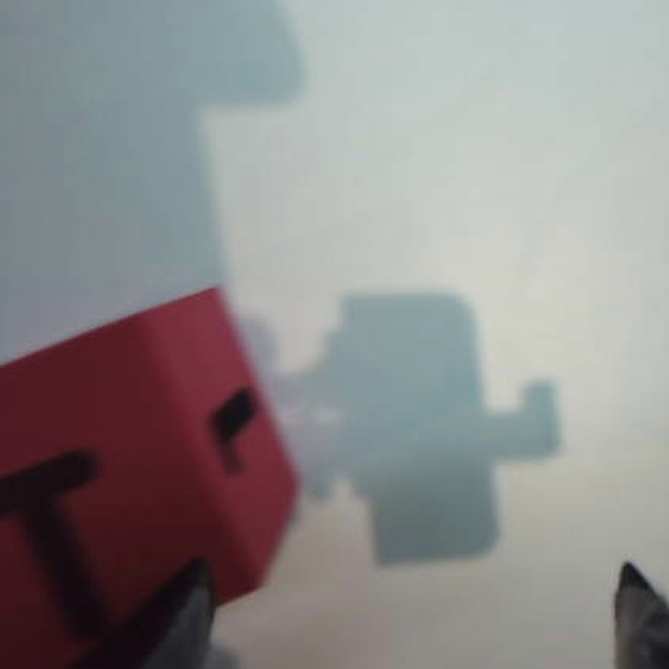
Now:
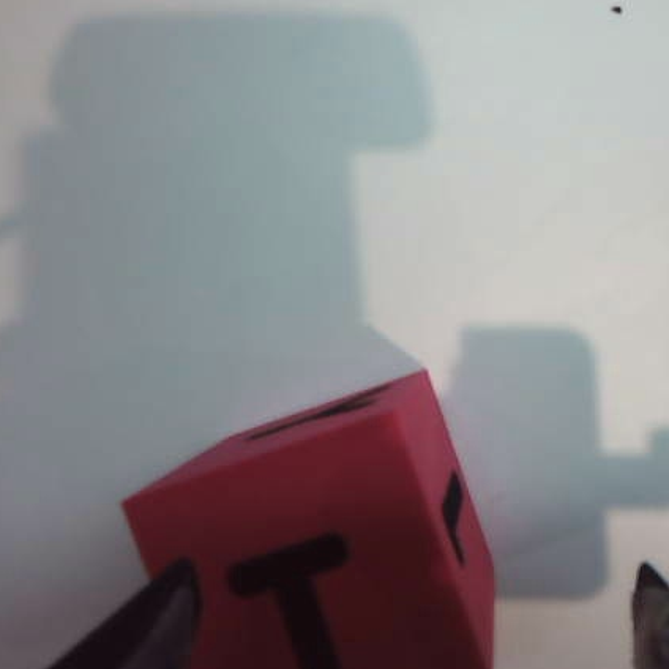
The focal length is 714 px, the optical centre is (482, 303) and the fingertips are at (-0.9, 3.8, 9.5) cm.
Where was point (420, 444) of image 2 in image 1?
[188, 357]
